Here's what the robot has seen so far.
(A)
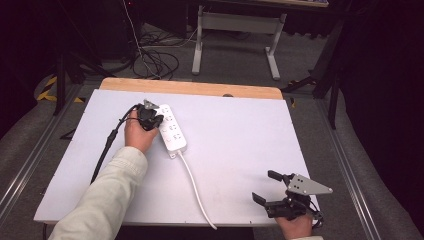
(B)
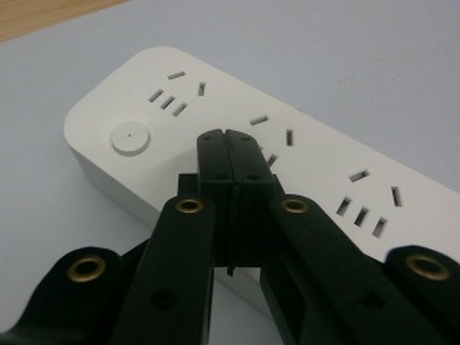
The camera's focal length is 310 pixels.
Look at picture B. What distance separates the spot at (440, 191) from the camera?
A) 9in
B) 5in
B
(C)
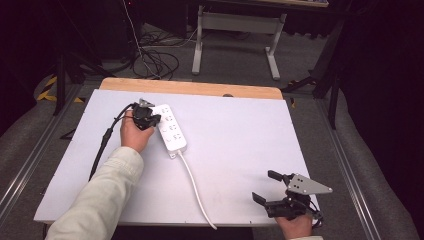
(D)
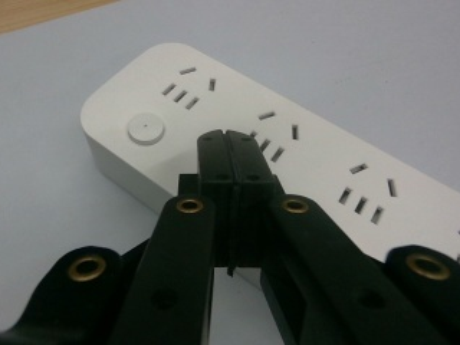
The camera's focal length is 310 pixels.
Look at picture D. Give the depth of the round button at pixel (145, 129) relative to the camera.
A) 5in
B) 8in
A
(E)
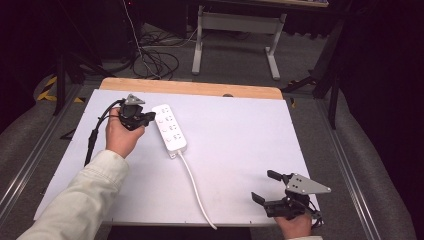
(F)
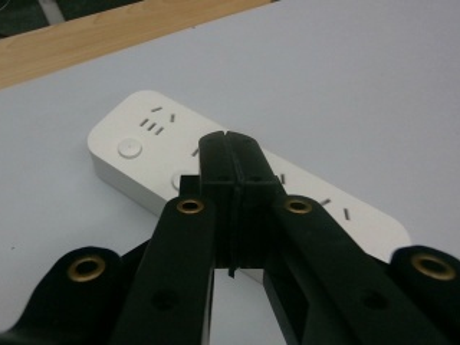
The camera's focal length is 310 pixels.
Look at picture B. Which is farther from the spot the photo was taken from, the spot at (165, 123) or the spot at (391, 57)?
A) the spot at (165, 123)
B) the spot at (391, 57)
B
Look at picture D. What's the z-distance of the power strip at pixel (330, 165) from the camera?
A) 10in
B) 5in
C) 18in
B
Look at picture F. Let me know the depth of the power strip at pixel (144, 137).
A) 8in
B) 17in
A
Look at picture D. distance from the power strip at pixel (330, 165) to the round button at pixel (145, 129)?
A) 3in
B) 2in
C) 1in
A
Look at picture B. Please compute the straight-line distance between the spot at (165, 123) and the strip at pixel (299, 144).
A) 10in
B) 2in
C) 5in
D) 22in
B
